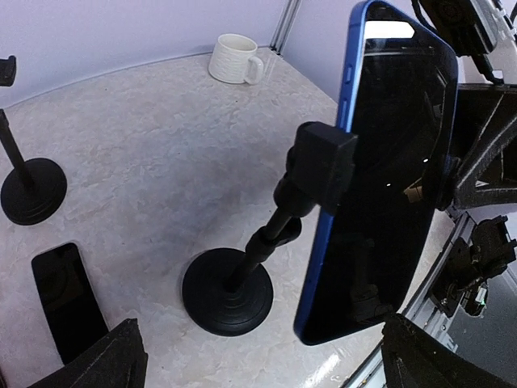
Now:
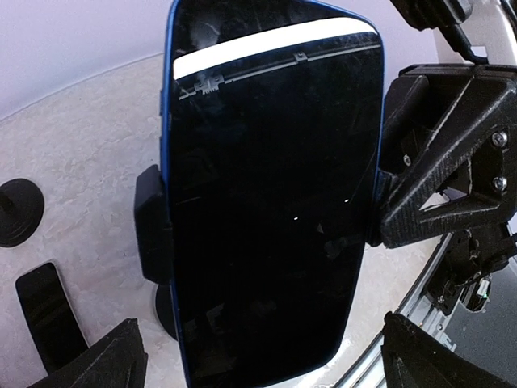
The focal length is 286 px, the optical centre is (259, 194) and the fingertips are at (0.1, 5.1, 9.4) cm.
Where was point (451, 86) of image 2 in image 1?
[479, 98]
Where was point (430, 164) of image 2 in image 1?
[483, 149]
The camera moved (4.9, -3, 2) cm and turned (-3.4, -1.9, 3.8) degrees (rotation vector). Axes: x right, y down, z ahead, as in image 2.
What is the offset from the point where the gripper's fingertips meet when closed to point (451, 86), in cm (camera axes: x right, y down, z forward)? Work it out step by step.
Match in image 1: (479, 98)
Lens distortion: too large to triangulate
Depth ~ 9.9 cm
Right of the camera ~ 8.4 cm
Down from the camera ~ -4.7 cm
Offset = (right, down, depth) - fingertips = (8.4, -4.7, 9.9) - (0.1, 5.1, 9.4) = (8.3, -9.8, 0.5) cm
Is that point where the fingertips would close? no
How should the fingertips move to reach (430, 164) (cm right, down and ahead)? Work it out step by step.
Match in image 1: (483, 149)
Lens distortion: too large to triangulate
Depth ~ 8.5 cm
Right of the camera ~ 5.8 cm
Down from the camera ~ -1.0 cm
Offset = (right, down, depth) - fingertips = (5.8, -1.0, 8.5) - (0.1, 5.1, 9.4) = (5.7, -6.1, -0.9) cm
Is that point where the fingertips would close? no
